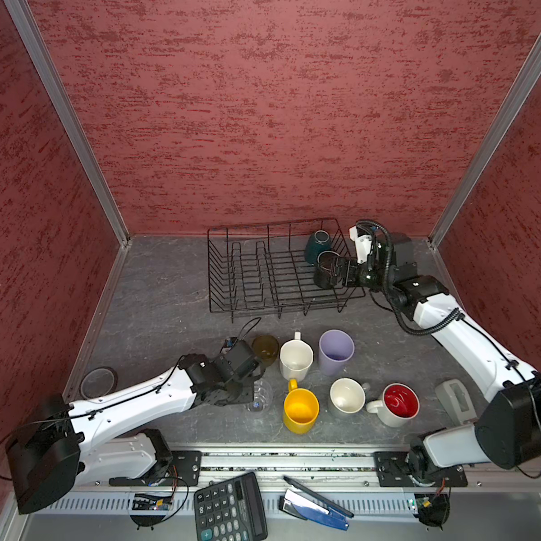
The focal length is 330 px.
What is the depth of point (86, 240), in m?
1.026
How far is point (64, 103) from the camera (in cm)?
86.8
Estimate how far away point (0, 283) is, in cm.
69.0
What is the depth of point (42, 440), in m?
0.448
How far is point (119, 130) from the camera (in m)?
0.949
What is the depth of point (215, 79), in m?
0.834
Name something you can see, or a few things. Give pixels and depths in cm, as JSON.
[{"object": "dark green ceramic mug", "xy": [320, 241], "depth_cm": 105.0}, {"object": "white mug red inside", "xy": [399, 404], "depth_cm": 83.6}, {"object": "white ceramic mug", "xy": [295, 355], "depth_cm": 87.7}, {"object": "blue black stapler", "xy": [296, 501], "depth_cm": 69.8}, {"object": "black calculator", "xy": [231, 508], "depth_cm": 68.8}, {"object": "cream white mug", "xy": [346, 396], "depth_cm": 84.3}]
